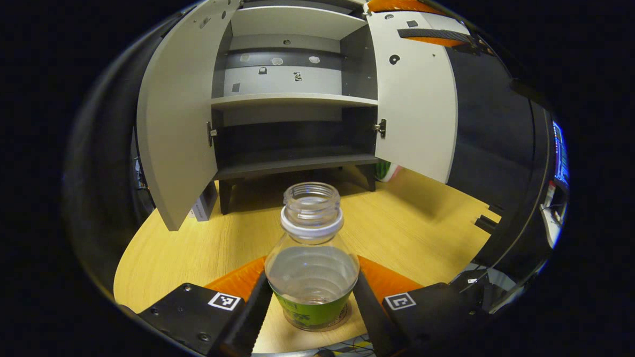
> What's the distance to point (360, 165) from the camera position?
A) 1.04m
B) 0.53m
B
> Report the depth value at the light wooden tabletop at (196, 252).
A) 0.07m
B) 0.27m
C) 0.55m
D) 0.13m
B
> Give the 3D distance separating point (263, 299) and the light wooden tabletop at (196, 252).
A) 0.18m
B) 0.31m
B
